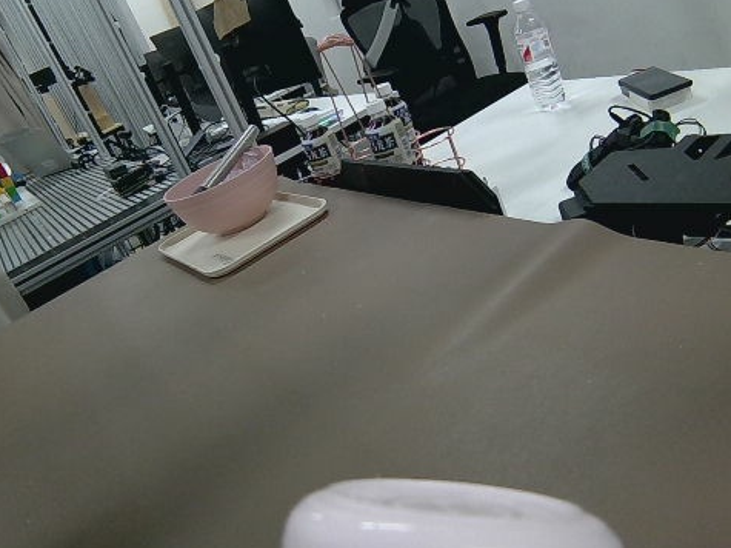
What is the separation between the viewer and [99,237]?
1834 millimetres

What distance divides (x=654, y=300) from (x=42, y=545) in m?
0.545

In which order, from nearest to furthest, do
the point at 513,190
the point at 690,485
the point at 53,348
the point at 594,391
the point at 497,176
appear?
the point at 690,485, the point at 594,391, the point at 53,348, the point at 513,190, the point at 497,176

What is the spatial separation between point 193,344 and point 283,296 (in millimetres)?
122

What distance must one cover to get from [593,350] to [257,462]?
283mm

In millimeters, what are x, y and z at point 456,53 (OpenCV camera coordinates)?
(426, -1037, 3290)

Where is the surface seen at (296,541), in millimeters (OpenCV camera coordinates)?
(-10, 40, 109)

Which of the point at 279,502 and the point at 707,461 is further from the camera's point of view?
the point at 279,502

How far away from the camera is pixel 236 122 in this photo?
4.501ft

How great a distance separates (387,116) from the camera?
44.24 inches

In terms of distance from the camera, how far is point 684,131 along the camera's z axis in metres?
1.082

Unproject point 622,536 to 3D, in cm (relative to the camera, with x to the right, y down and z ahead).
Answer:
(14.0, 14.3, 39.7)

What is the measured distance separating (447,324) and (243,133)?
730 millimetres

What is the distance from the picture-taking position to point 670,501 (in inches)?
15.93

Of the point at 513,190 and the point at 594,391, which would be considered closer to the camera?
the point at 594,391

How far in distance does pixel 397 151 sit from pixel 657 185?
50.3cm

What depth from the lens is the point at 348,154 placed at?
120.9 centimetres

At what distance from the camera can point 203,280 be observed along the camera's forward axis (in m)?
1.039

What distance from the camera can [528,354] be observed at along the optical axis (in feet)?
1.882

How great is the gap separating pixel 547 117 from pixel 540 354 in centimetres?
95.2

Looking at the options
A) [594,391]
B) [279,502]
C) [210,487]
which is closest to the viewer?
[594,391]

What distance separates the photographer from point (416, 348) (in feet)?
2.128

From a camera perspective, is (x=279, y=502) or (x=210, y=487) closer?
(x=279, y=502)
